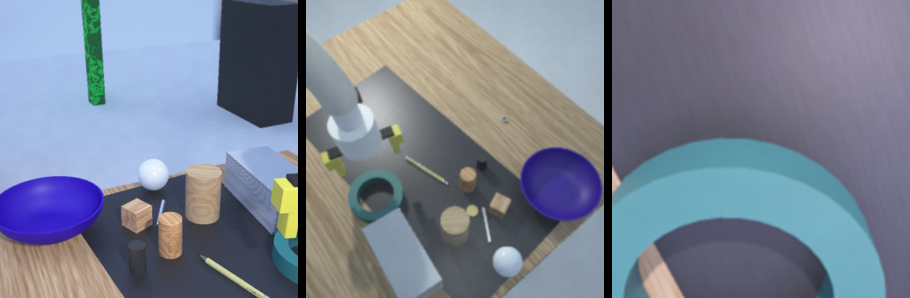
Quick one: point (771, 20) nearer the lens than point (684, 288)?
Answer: Yep.
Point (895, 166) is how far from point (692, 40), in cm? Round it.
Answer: About 9 centimetres.
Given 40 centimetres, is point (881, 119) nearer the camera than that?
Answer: Yep.
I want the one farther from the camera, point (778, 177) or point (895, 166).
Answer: Point (895, 166).
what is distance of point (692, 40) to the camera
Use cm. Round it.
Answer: About 16 centimetres.
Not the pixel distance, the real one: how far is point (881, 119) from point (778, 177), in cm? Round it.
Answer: About 5 centimetres.
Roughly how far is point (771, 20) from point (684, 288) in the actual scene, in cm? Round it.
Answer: About 11 centimetres.
